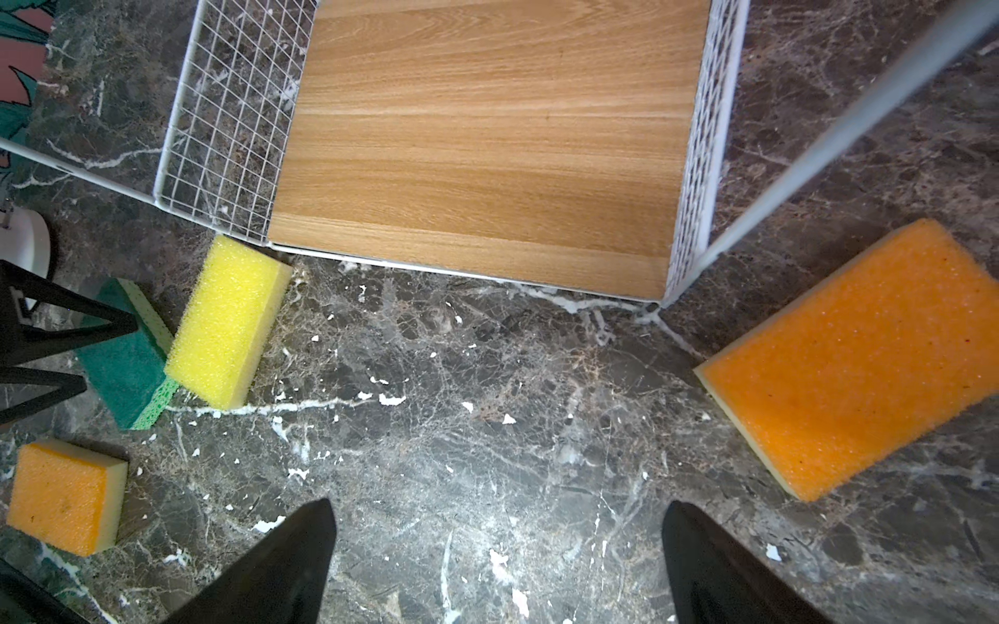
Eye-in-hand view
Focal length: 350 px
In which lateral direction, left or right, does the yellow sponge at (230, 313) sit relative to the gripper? left
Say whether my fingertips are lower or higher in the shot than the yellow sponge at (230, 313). lower
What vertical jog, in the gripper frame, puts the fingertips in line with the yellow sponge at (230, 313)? down: 2.8 centimetres
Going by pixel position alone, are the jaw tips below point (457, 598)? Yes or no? no
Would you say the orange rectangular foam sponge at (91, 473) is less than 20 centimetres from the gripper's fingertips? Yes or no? no
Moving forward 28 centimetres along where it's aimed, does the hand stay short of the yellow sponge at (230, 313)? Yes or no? no
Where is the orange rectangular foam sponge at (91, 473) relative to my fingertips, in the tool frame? left: 34.3 centimetres / down: 15.4 centimetres / forward: 15.6 centimetres
